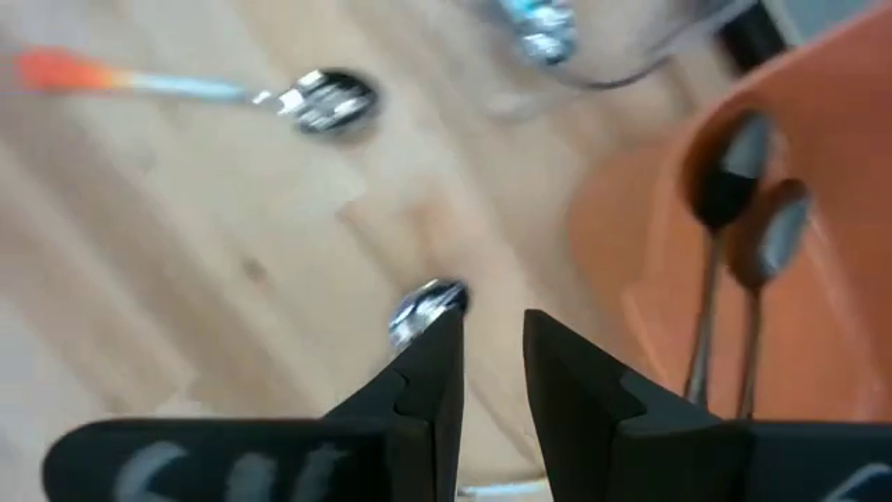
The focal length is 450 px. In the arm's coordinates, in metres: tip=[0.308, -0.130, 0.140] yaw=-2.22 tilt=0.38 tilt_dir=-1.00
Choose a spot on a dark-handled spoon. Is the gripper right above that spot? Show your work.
Dark-handled spoon: at (726, 187)
Spot straight below the gripper: (440, 288)
Error right in the image ≈ 0.160 m
Error up in the image ≈ 0.056 m
Image right, in the arm's axes = (cos(yaw), sin(yaw)) = (cos(-2.22), sin(-2.22)) = (-0.605, -0.797)
Image up, in the arm's axes = (-sin(yaw), cos(yaw)) = (0.797, -0.605)
Move = error right · image right + error up · image up = 0.160 · (-0.605, -0.797) + 0.056 · (0.797, -0.605) = (-0.052, -0.161) m
Target = tip + move = (0.308, -0.130) + (-0.052, -0.161) = (0.256, -0.291) m
Length of the move = √((-0.052)² + (-0.161)²) = 0.169 m
Lined up (within 0.02 m)? 0.169 ≥ 0.02, so no
